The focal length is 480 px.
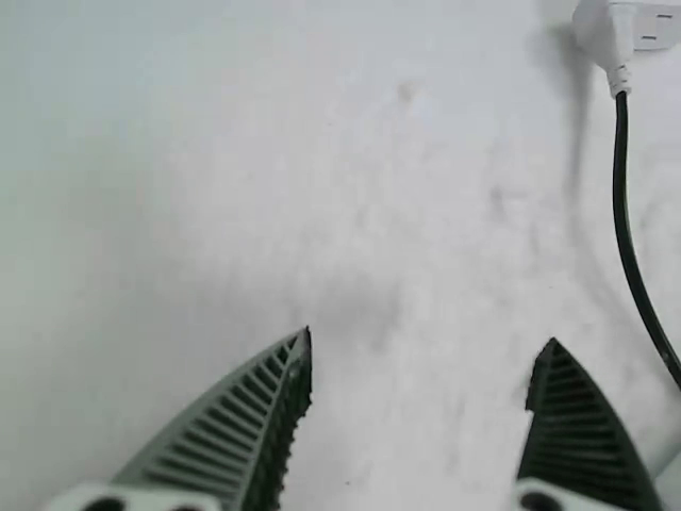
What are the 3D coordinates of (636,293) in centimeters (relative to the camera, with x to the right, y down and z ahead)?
(11.0, 1.4, 18.0)

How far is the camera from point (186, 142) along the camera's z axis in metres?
0.224

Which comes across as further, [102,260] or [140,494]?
[102,260]

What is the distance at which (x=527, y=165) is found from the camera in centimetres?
20.8

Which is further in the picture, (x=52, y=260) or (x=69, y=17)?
(x=69, y=17)

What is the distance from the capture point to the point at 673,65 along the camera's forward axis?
0.727ft

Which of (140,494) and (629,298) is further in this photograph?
(629,298)

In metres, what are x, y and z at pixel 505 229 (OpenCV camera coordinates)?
(0.068, -0.011, 0.198)

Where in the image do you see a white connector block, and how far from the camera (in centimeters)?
[628,28], 20.2 centimeters

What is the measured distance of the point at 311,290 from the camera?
19.5 centimetres

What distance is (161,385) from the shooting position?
0.185m

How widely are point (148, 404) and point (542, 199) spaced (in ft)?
0.582

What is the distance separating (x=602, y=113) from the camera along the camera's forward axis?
8.47 inches

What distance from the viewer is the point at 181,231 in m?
0.208

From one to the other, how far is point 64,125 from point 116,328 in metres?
0.109

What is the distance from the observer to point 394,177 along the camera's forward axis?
0.690 ft

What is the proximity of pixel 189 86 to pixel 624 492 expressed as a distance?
23.3 cm

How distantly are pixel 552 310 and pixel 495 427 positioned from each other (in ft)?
0.164
